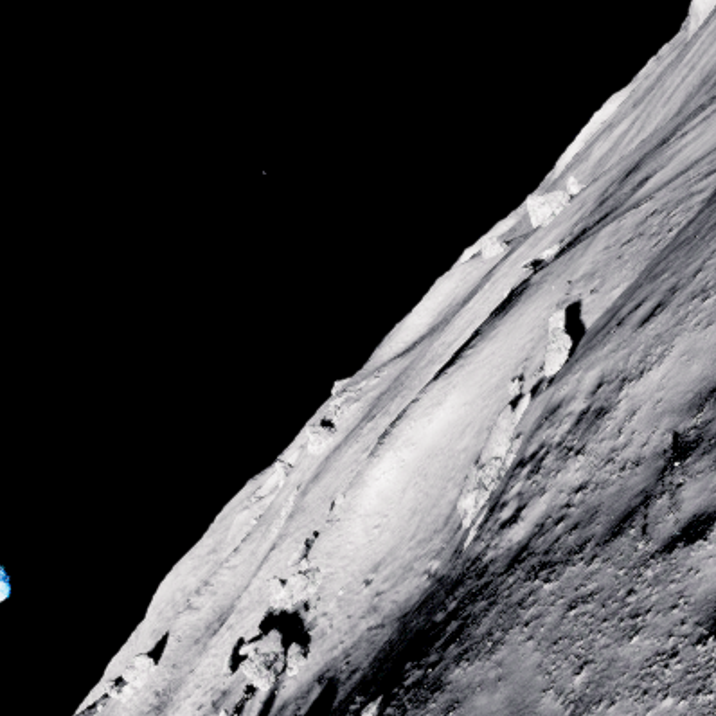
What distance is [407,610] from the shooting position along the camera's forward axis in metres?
12.3

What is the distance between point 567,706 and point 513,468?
5.68 meters

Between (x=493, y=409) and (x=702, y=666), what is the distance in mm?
11199

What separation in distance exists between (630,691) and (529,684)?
4.50ft

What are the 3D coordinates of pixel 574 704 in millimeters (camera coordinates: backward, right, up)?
(-4154, 1674, -2666)

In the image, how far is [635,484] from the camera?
5.88m

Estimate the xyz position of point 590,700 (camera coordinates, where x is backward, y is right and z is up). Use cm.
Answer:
(-402, 174, -256)

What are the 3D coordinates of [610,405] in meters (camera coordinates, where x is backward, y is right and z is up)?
(-7.59, 3.47, -0.66)

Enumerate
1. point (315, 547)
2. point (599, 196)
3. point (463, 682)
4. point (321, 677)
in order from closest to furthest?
point (463, 682), point (321, 677), point (315, 547), point (599, 196)

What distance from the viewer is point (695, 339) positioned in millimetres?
6599

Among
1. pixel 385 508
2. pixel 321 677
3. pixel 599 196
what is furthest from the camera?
pixel 599 196

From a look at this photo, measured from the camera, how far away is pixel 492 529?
29.0 ft

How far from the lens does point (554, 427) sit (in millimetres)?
8905

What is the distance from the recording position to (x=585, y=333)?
12.4 metres

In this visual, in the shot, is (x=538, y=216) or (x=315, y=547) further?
(x=538, y=216)

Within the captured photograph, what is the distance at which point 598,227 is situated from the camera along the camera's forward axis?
18.9 m

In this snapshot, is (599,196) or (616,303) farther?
(599,196)

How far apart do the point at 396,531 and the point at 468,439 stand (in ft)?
13.5

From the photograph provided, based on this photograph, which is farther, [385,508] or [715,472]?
[385,508]

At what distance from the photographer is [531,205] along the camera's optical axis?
4562 cm

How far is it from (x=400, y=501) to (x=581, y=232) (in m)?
12.0

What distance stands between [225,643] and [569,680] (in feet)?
139

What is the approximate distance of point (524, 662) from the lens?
526 cm
